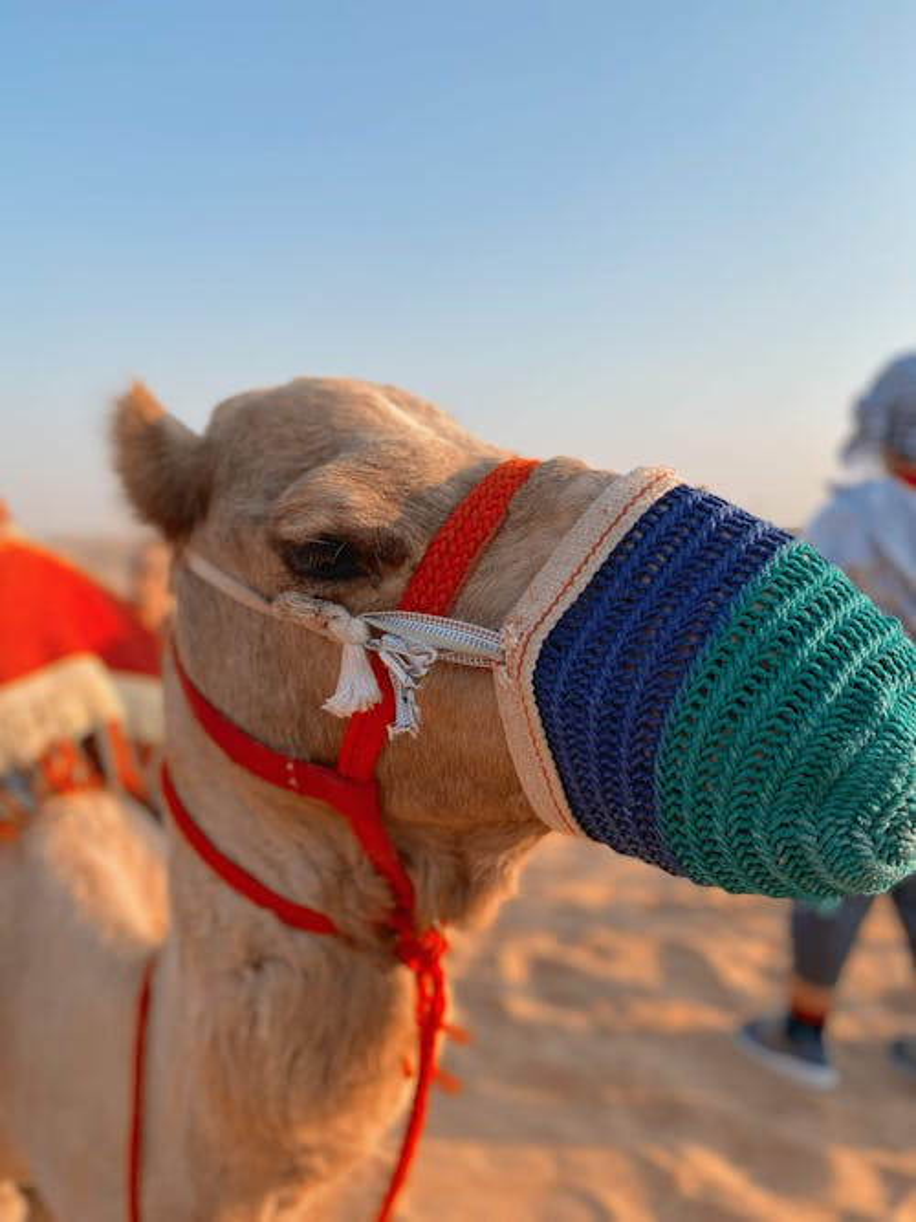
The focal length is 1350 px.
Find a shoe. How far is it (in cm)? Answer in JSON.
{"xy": [788, 1052], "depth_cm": 312.8}
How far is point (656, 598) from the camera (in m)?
1.189
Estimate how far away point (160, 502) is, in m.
1.599
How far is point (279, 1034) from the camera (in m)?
1.441
